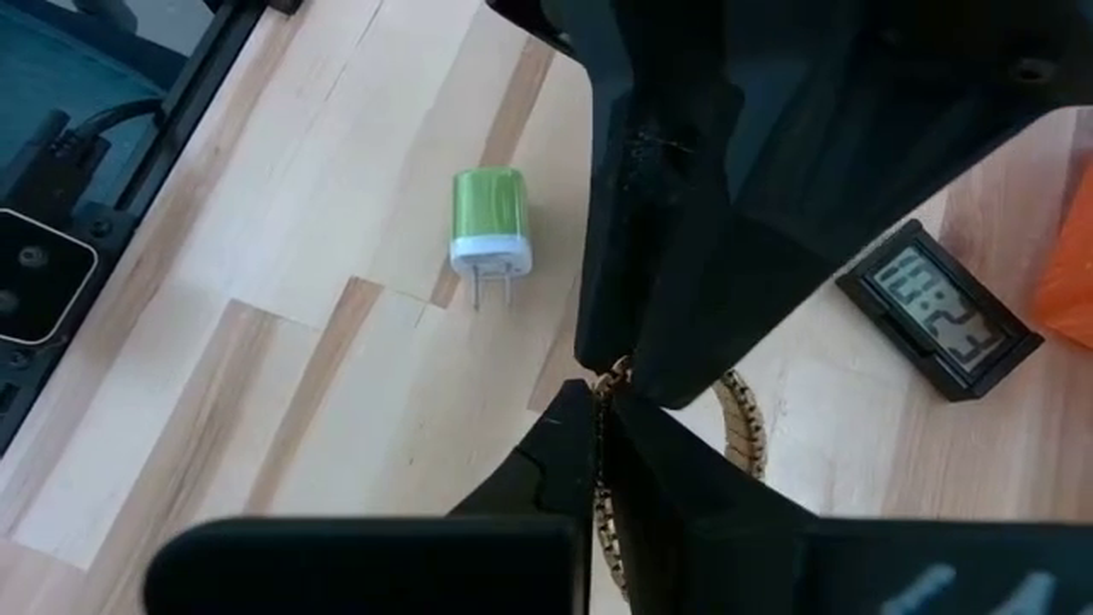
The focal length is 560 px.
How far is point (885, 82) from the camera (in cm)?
8.0
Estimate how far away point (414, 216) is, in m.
0.234
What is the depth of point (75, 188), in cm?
21.6
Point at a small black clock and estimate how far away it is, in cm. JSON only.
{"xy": [931, 316], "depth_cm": 20.3}
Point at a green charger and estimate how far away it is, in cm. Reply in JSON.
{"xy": [490, 217], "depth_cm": 20.0}
